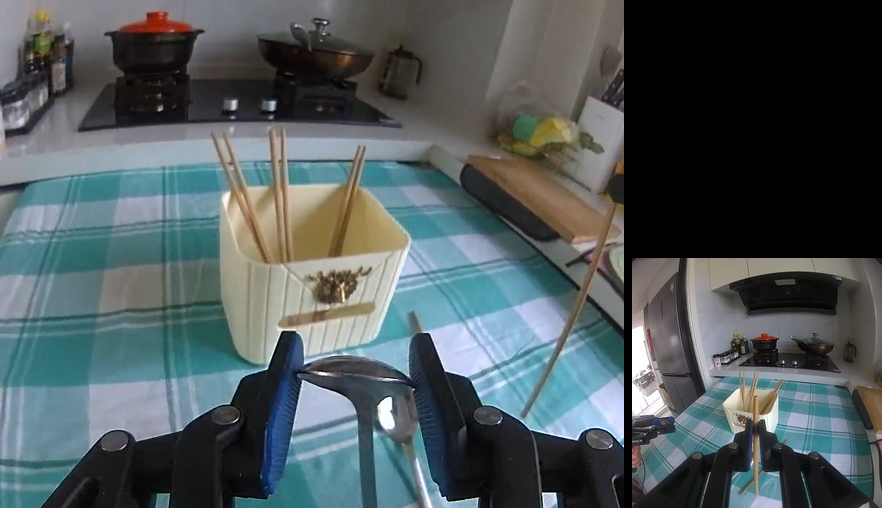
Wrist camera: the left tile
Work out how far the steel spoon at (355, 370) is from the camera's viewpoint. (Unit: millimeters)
110
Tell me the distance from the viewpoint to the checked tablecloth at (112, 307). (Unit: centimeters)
38.2
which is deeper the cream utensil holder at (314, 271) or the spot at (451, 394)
cream utensil holder at (314, 271)
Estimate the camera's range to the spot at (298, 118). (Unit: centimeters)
81.6
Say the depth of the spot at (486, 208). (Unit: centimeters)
72.6
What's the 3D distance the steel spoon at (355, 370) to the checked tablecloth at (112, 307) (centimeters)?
36.2
